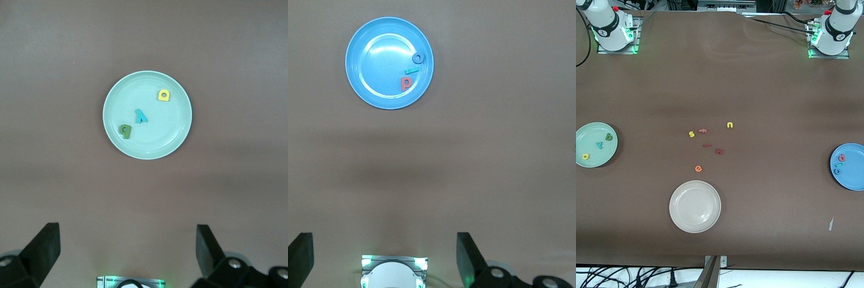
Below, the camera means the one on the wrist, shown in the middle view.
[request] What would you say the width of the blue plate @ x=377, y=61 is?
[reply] 20.0 cm
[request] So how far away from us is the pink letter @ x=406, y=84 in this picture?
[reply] 57.4 cm
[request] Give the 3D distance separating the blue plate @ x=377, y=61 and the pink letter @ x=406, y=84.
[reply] 8.6 cm
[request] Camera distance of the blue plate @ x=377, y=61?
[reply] 55.9 cm
